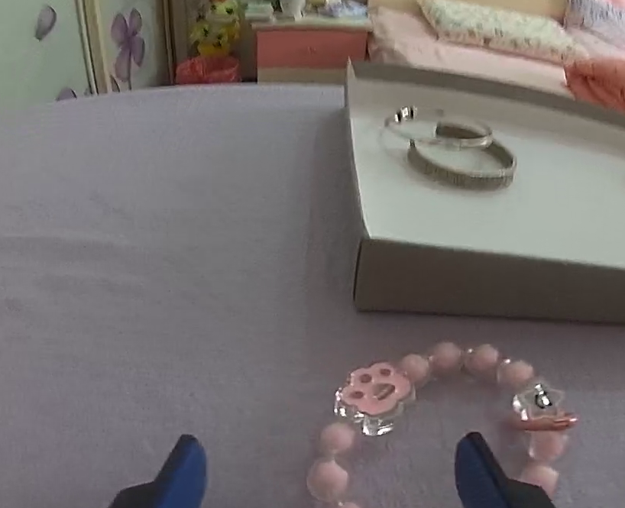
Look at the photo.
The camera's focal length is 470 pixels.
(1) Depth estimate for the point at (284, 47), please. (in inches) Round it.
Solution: 69
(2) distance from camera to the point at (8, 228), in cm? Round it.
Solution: 22
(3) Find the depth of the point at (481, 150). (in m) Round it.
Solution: 0.28
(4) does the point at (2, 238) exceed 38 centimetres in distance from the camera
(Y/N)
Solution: N
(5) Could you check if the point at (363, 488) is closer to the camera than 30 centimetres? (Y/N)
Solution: Y
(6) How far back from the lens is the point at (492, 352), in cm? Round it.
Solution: 15
